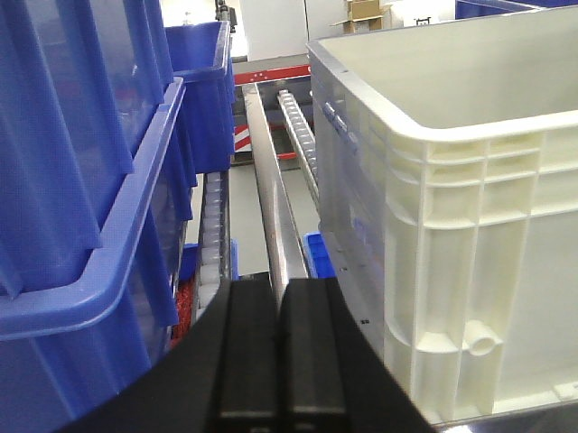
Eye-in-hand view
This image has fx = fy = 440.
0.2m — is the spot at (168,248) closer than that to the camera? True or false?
False.
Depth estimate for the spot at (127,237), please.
0.263m.
